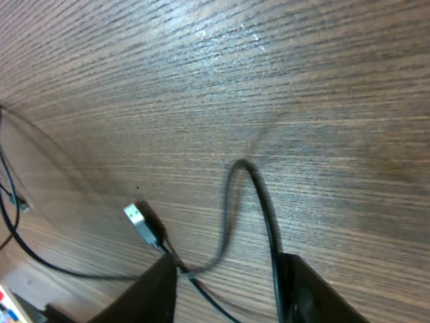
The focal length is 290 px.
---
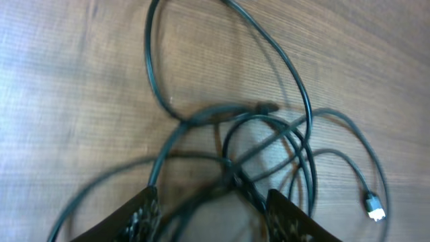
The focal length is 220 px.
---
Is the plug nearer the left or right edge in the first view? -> left
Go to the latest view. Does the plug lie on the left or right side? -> right
